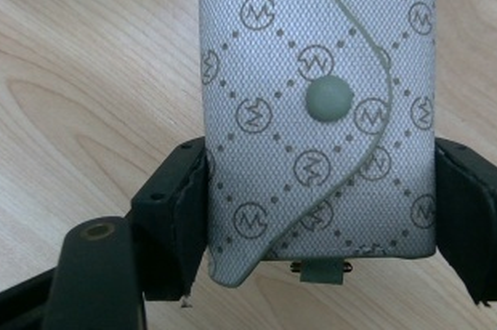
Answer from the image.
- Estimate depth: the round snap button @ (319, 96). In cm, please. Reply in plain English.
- Relative to the camera, the round snap button @ (319, 96) sits at a depth of 7.9 centimeters.
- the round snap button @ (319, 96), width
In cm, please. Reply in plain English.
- To grasp the round snap button @ (319, 96), the gripper must open about 1.1 centimeters.
